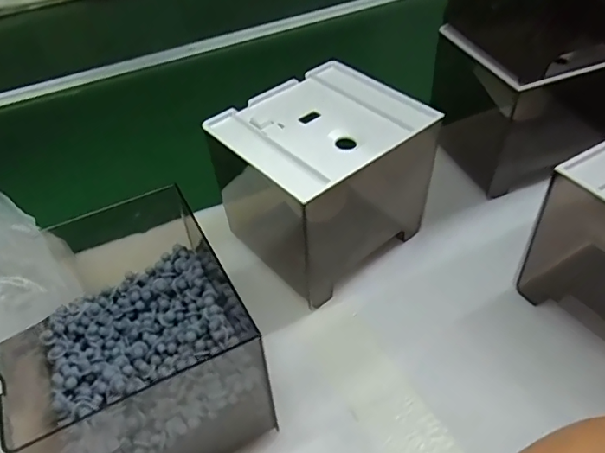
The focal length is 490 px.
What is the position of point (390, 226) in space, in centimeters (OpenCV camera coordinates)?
(8.9, 0.0, 49.7)

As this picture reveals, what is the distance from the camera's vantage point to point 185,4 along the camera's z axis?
1.254 m

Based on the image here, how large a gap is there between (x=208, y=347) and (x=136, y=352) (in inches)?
2.20

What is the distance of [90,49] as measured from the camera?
121.9 cm

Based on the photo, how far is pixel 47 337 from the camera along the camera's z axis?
37.0 centimetres

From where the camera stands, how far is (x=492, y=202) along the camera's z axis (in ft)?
1.750

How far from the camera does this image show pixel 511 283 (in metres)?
0.453

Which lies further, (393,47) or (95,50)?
(95,50)

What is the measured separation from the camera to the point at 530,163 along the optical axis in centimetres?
55.2

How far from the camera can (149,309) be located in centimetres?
39.3

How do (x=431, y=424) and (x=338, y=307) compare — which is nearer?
(x=431, y=424)

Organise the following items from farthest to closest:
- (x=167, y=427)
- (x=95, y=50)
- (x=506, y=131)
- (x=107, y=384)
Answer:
1. (x=95, y=50)
2. (x=506, y=131)
3. (x=107, y=384)
4. (x=167, y=427)

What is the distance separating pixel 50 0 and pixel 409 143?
110.0cm

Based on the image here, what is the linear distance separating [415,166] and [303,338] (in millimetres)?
185

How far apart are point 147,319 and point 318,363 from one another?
0.142 m

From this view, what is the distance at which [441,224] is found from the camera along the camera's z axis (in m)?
0.530

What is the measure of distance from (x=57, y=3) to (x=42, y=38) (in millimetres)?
93

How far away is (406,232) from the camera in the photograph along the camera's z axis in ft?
1.681

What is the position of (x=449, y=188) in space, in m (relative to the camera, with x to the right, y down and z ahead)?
(0.166, -0.042, 0.556)

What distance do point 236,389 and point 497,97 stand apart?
1.247ft

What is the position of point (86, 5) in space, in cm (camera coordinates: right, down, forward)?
(-51.0, -52.2, 116.5)

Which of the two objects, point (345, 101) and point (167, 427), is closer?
point (167, 427)

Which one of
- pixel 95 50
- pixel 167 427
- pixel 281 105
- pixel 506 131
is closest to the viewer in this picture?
pixel 167 427
